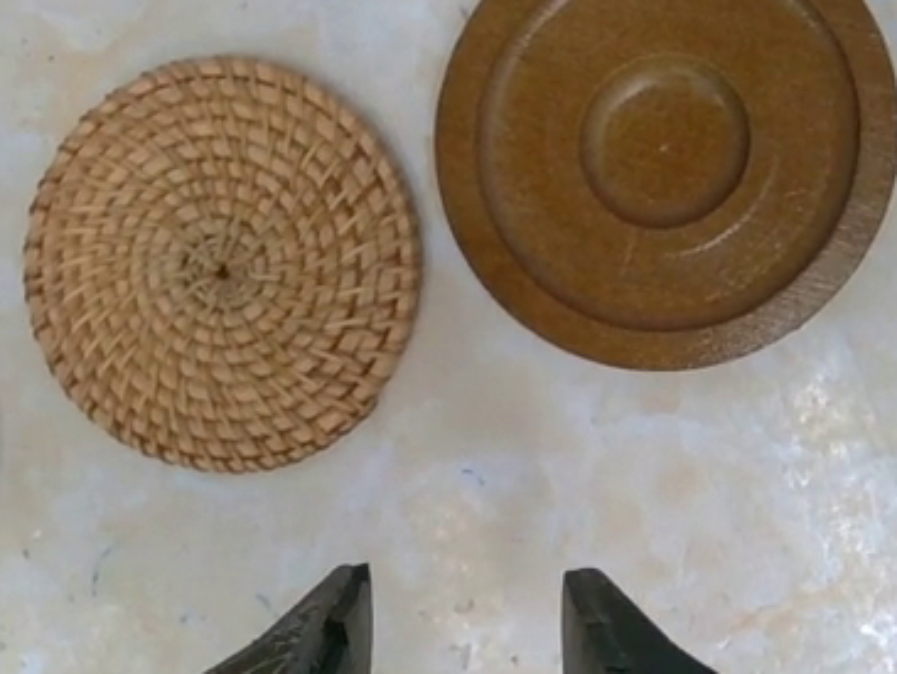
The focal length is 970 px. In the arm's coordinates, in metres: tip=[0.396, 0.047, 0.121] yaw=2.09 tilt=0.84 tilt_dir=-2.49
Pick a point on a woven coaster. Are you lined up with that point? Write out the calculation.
Woven coaster: at (227, 239)
Going straight down, the gripper lands at: (527, 518)
Offset right in the picture ≈ -0.078 m
Offset up in the picture ≈ 0.072 m
Picture right, in the arm's axes = (cos(yaw), sin(yaw)) = (cos(2.09), sin(2.09)) = (-0.496, 0.868)
Picture up, in the arm's axes = (-sin(yaw), cos(yaw)) = (-0.868, -0.496)
Move = offset right * picture right + offset up * picture up = -0.078 * (-0.496, 0.868) + 0.072 * (-0.868, -0.496) = (-0.024, -0.103) m
New position = tip + move = (0.396, 0.047) + (-0.024, -0.103) = (0.372, -0.056) m
Length of the move = sqrt((-0.024)^2 + (-0.103)^2) = 0.106 m
Lined up (within 0.02 m)? 0.106 >= 0.02, so no
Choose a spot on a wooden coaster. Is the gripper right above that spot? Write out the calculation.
Wooden coaster: at (669, 121)
Going straight down, the gripper lands at: (527, 518)
Offset right in the picture ≈ 0.035 m
Offset up in the picture ≈ 0.097 m
Picture right, in the arm's axes = (cos(yaw), sin(yaw)) = (cos(2.09), sin(2.09)) = (-0.496, 0.868)
Picture up, in the arm's axes = (-sin(yaw), cos(yaw)) = (-0.868, -0.496)
Move = offset right * picture right + offset up * picture up = 0.035 * (-0.496, 0.868) + 0.097 * (-0.868, -0.496) = (-0.102, -0.018) m
New position = tip + move = (0.396, 0.047) + (-0.102, -0.018) = (0.294, 0.029) m
Length of the move = sqrt((-0.102)^2 + (-0.018)^2) = 0.104 m
Lined up (within 0.02 m)? 0.104 >= 0.02, so no
